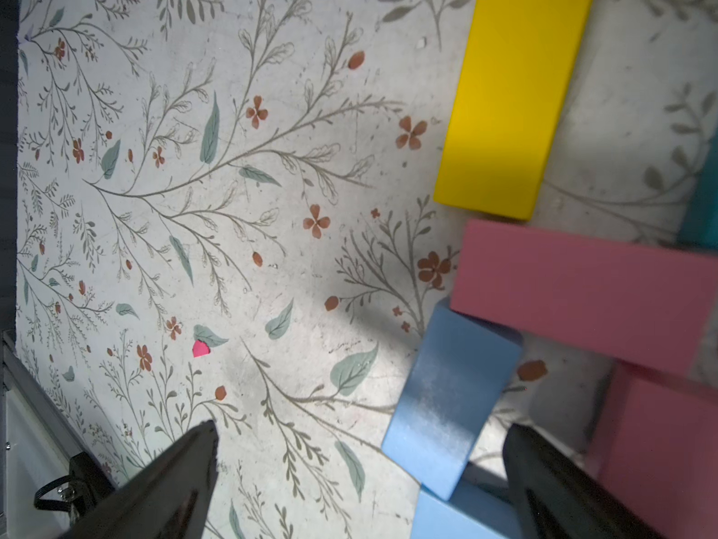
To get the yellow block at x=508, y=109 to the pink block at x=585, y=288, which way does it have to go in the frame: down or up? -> Down.
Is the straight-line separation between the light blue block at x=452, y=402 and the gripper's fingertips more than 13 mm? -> Yes.
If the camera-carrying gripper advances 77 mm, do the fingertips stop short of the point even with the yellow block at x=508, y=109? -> No.
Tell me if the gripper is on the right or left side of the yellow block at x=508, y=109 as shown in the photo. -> Left.
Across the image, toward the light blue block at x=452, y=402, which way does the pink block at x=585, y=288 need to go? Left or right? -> Left.
